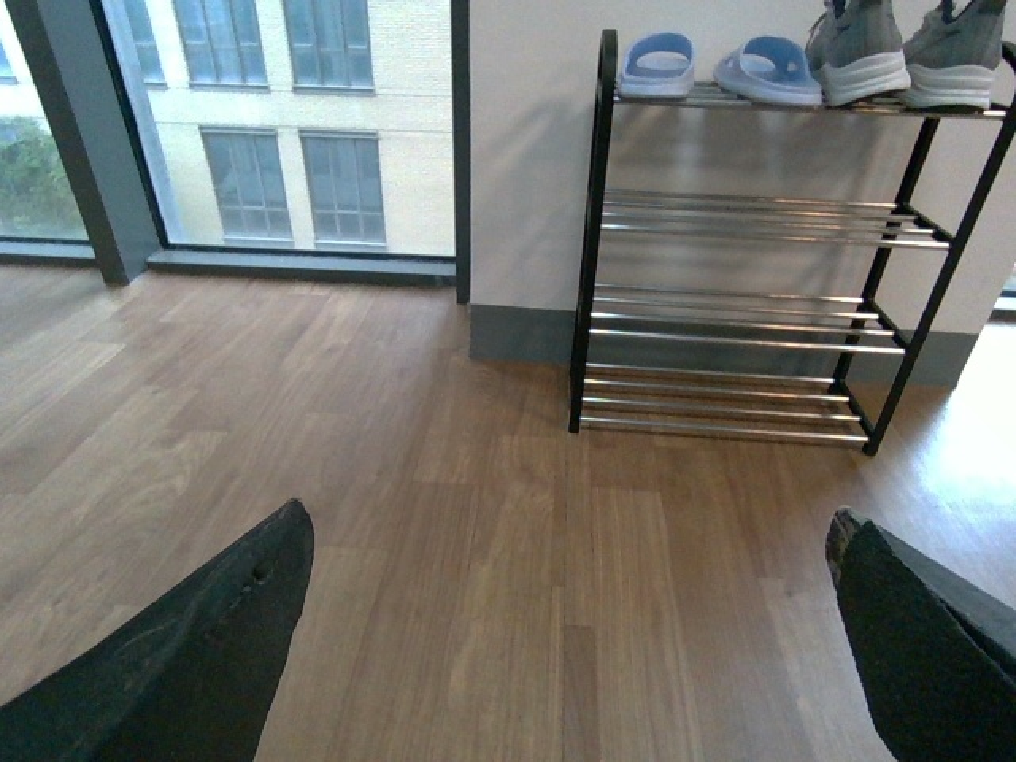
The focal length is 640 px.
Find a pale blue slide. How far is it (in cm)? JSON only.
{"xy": [767, 72], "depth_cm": 81.1}
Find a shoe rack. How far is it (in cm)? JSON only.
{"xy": [640, 396], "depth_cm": 111.0}
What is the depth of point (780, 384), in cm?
116.4
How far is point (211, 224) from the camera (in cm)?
170.0
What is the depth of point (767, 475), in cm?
92.0
